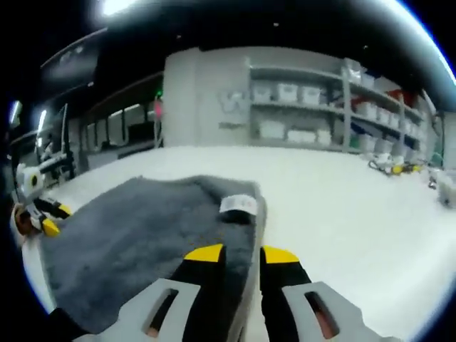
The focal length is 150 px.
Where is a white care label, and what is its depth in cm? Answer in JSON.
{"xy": [236, 202], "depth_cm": 19.4}
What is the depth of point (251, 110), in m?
2.43
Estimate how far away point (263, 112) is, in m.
2.42
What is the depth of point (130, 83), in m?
2.76
